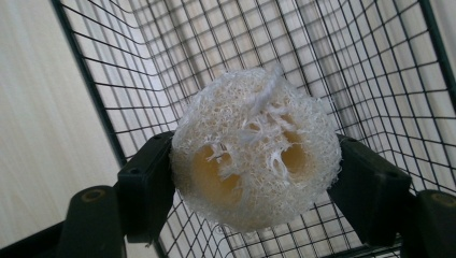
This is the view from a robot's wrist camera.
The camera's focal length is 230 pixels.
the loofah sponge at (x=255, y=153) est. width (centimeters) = 4.9
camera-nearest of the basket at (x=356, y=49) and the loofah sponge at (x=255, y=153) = loofah sponge
